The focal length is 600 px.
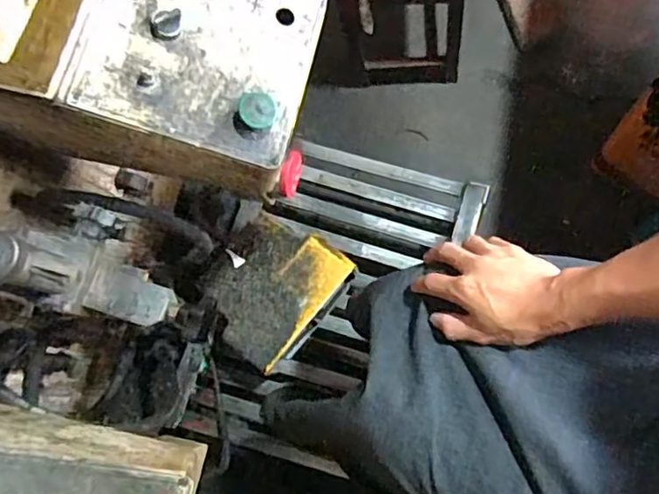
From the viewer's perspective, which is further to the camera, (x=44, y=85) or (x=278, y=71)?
(x=278, y=71)

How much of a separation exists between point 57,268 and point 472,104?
1156 mm

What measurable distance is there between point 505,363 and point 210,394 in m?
0.70

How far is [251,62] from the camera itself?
0.67 metres

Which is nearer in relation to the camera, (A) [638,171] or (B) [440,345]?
(B) [440,345]

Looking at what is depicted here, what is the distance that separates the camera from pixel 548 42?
1462 millimetres

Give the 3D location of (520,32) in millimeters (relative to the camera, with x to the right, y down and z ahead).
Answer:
(494, -555, 1465)

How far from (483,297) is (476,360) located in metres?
0.07

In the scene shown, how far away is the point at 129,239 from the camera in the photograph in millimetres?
1091

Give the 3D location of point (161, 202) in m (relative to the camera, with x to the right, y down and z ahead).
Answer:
(-0.305, -0.087, 1.174)

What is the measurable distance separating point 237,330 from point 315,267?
0.16 metres

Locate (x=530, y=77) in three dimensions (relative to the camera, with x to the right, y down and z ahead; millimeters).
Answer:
(522, -442, 1477)

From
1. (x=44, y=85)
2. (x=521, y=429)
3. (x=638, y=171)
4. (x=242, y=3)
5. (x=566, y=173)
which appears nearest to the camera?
(x=521, y=429)

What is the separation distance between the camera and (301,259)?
102.1 cm

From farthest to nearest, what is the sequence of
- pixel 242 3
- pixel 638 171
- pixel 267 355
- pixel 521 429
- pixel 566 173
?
1. pixel 566 173
2. pixel 638 171
3. pixel 267 355
4. pixel 242 3
5. pixel 521 429

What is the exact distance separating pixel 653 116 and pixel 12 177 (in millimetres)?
1074

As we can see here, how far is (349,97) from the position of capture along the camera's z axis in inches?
58.73

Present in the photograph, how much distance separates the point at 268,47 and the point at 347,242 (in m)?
0.53

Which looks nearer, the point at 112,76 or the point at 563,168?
the point at 112,76

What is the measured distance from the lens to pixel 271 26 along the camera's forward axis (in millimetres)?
679

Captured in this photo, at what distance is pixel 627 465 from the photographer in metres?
0.50

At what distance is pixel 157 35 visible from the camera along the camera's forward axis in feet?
2.12

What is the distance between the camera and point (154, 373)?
1170mm
